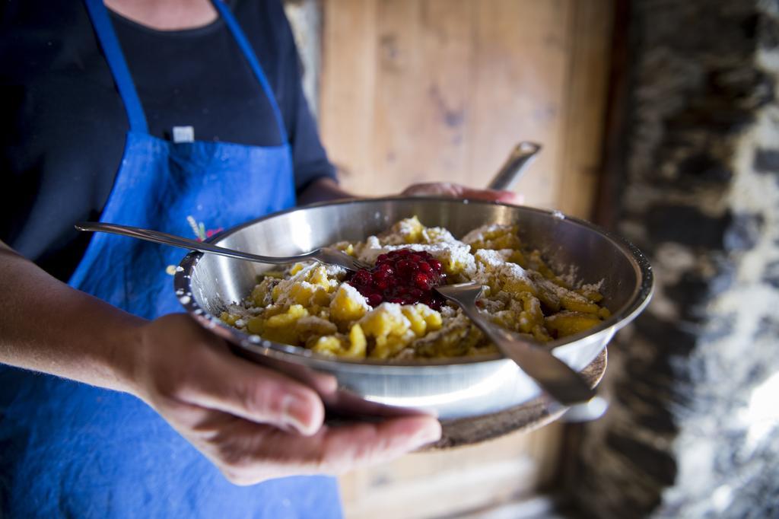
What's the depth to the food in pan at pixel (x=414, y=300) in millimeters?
401 mm

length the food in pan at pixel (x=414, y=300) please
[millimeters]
243 mm

